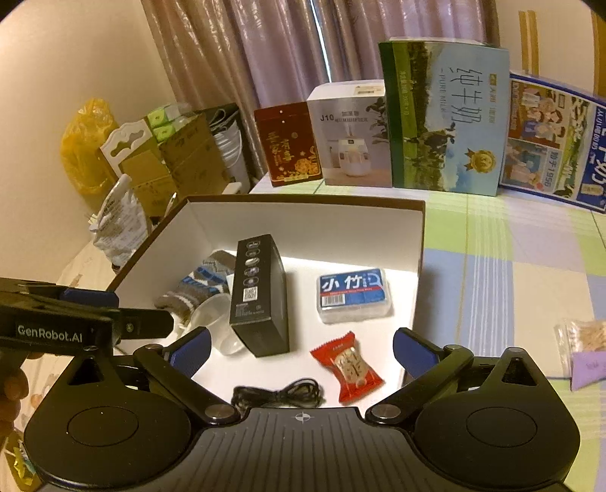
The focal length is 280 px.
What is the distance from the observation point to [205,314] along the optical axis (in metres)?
0.295

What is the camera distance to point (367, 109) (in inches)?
15.82

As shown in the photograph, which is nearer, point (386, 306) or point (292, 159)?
point (386, 306)

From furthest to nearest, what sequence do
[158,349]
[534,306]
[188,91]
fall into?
[188,91] > [534,306] > [158,349]

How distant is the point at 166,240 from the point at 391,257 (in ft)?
1.028

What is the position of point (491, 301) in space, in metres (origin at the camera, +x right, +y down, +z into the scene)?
(0.237, 0.052, 0.299)

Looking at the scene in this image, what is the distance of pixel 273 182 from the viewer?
1.883 ft

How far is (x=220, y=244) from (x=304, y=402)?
0.980 feet

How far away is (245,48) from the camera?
1.128 m

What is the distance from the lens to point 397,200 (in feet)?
0.947

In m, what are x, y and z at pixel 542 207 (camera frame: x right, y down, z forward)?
(0.444, -0.097, 0.378)

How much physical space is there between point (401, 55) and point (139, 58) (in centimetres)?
173.1

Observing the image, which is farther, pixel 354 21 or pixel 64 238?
pixel 64 238

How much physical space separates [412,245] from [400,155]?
20.7cm

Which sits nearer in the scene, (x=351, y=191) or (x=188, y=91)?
(x=351, y=191)

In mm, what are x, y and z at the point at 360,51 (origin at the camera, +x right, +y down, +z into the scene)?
(256, -960, 1020)

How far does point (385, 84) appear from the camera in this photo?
1.170 feet

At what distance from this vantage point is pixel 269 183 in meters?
0.598

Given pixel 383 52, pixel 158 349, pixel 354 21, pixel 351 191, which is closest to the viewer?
pixel 158 349

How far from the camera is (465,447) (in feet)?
0.131

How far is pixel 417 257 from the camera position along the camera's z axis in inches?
13.12

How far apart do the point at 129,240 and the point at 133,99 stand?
1003mm

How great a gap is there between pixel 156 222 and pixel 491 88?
1.209 m
